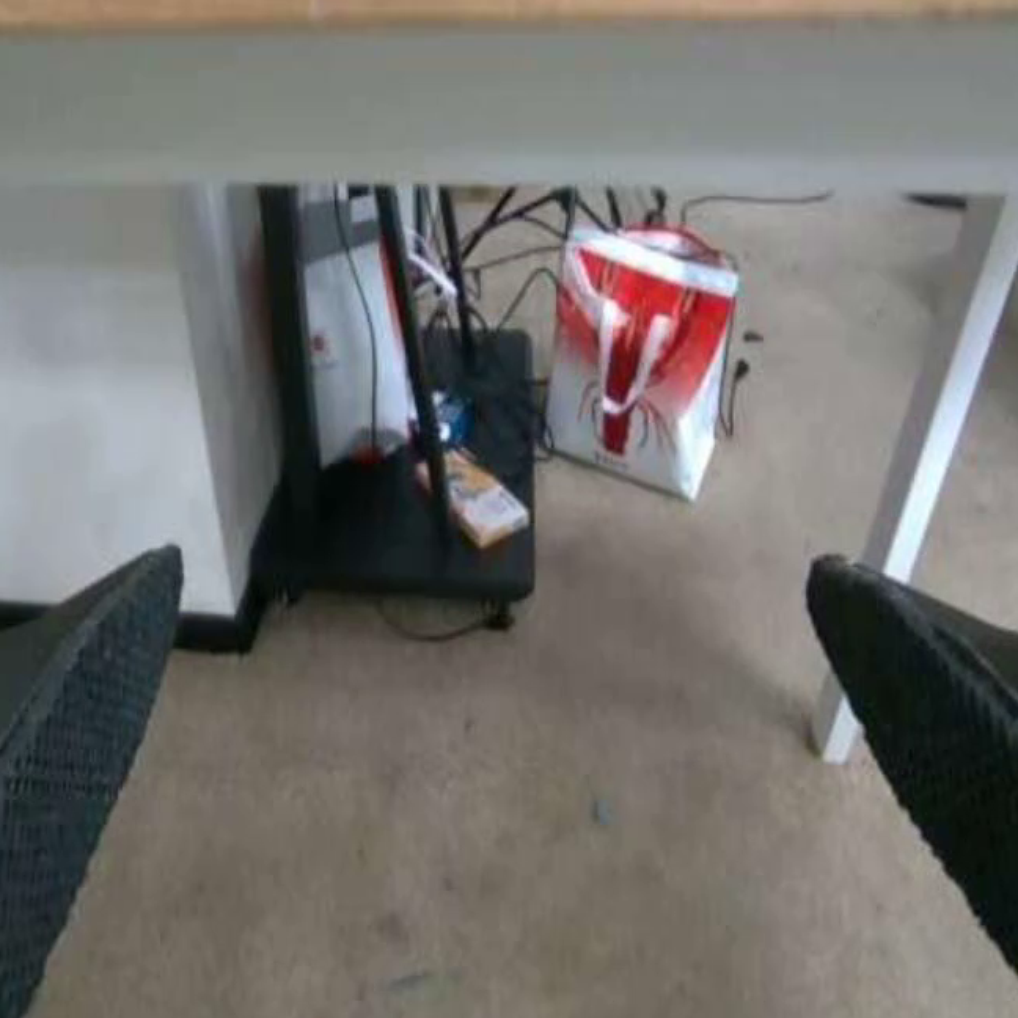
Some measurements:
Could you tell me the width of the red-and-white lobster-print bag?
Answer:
About 0.9 ft.
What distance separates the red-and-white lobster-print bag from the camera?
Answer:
About 4.0 ft.
